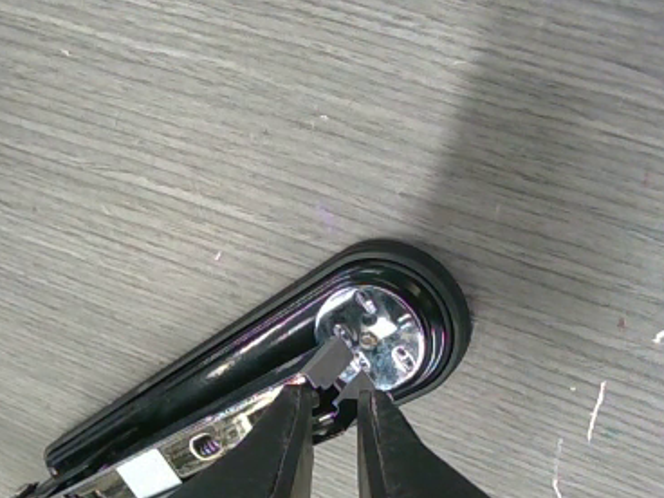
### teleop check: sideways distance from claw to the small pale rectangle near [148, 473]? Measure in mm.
Left by 50 mm.

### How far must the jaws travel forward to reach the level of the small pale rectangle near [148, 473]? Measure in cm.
0.7 cm.

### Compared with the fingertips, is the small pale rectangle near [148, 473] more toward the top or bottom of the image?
Bottom.

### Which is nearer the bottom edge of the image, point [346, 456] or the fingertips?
Point [346, 456].

